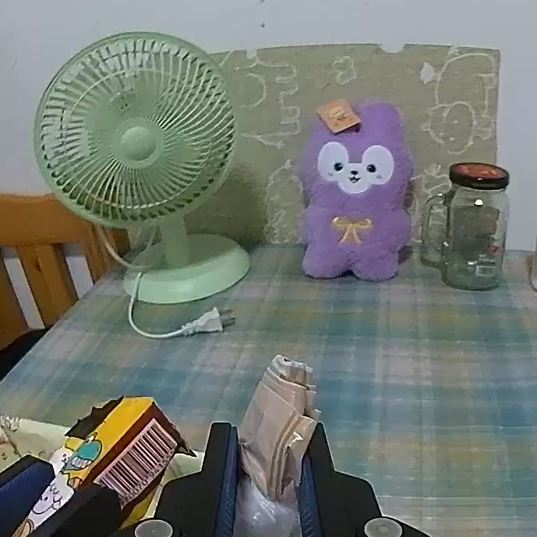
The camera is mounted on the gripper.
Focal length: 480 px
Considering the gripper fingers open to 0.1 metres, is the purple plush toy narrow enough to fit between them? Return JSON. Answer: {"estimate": false}
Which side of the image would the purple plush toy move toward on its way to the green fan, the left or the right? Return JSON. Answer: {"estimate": "left"}
